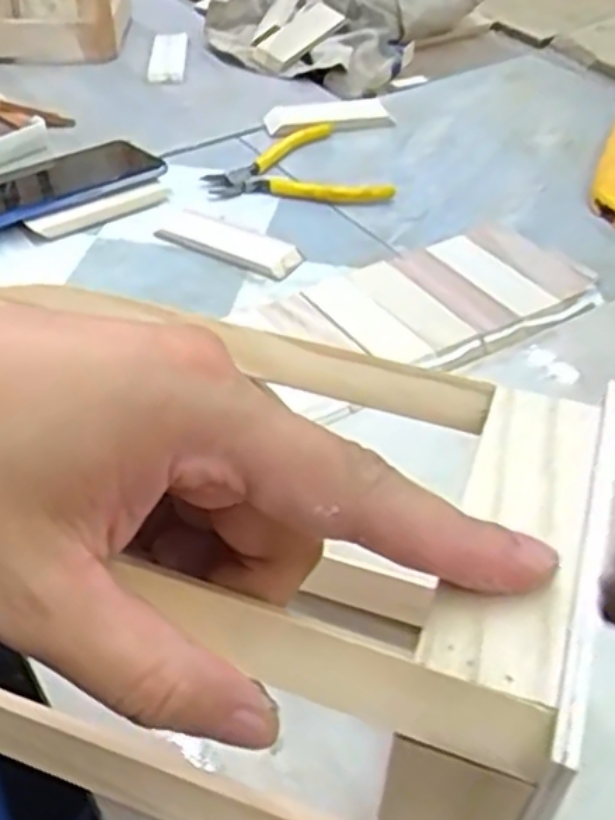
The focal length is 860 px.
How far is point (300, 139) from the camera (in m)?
0.607
